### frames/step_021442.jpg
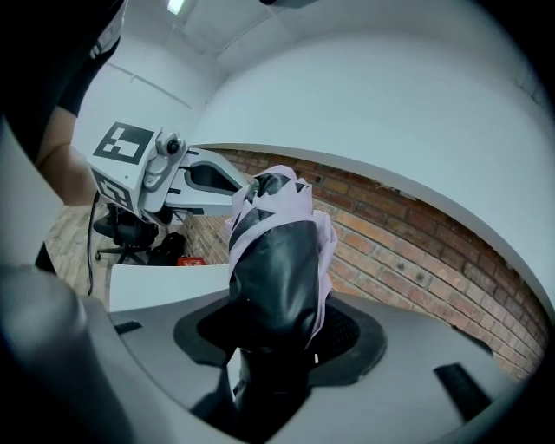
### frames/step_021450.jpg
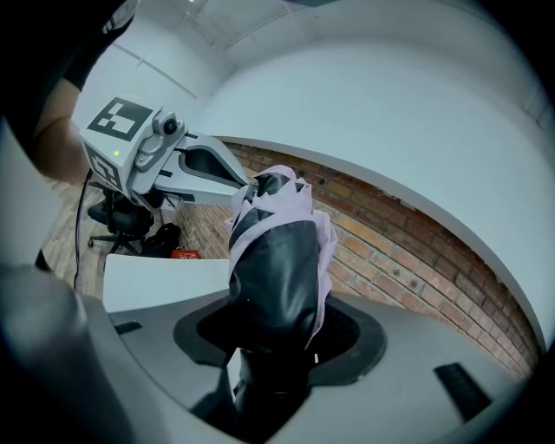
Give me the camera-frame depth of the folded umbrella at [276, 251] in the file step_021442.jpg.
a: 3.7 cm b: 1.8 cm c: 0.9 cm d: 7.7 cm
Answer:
d
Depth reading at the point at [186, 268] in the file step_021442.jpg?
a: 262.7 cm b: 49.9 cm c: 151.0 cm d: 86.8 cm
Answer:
b
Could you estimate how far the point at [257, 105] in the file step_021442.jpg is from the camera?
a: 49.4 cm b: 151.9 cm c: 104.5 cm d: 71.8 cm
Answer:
d
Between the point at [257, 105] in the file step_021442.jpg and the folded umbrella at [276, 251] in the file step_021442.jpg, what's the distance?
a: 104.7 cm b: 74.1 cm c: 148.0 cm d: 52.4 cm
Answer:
a
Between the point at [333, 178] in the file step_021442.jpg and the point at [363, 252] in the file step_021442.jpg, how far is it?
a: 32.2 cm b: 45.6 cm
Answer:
a
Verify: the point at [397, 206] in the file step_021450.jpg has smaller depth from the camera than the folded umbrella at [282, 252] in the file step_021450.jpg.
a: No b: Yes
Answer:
a
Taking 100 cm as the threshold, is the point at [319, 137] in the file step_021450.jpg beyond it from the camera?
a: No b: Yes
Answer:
a
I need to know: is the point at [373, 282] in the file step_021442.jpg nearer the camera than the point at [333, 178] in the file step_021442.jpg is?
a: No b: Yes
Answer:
b
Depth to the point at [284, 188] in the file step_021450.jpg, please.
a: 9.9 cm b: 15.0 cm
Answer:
a
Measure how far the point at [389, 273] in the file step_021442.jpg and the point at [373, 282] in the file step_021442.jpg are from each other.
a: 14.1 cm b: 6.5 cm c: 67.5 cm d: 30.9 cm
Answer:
b
